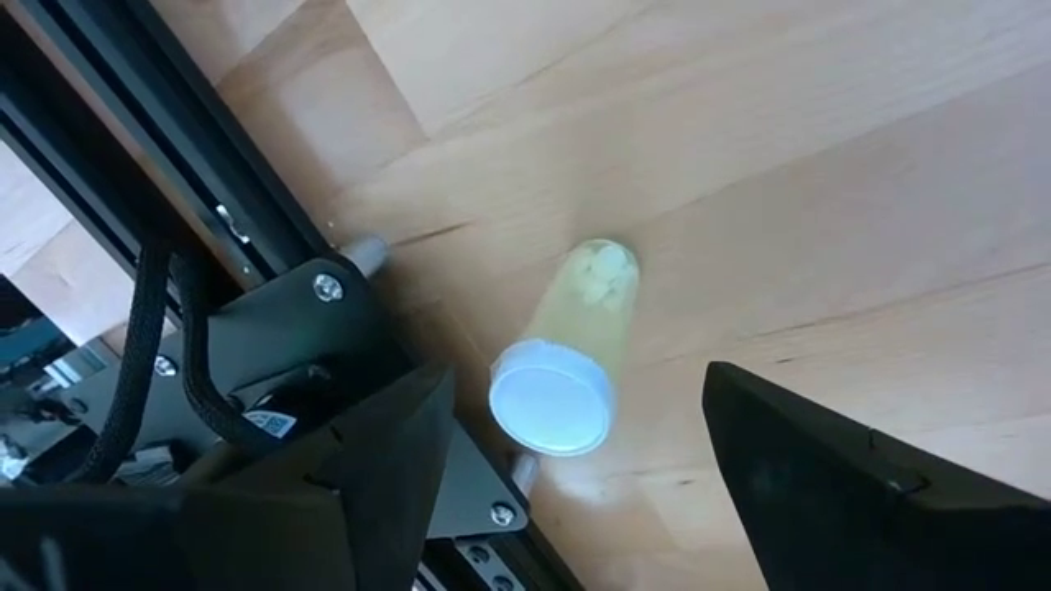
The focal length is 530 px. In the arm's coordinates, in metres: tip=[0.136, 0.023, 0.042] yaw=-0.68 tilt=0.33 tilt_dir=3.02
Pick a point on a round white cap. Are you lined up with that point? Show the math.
Round white cap: pixel (552, 401)
Spot straight below the gripper: (581, 387)
Error right in the picture ≈ -0.005 m
Error up in the picture ≈ -0.004 m
Picture right, in the arm's axes = (cos(yaw), sin(yaw)) = (cos(-0.68), sin(-0.68)) = (0.778, -0.629)
Picture up, in the arm's axes = (-sin(yaw), cos(yaw)) = (0.629, 0.778)
Move = error right * picture right + error up * picture up = -0.005 * (0.778, -0.629) + (-0.004) * (0.629, 0.778) = (-0.006, 0.000) m
Goal = tip + move = (0.136, 0.023) + (-0.006, 0.000) = (0.130, 0.023) m
Length of the move = sqrt((-0.006)^2 + 0.000^2) = 0.006 m
Lined up (within 0.02 m)? 0.006 < 0.02, so yes
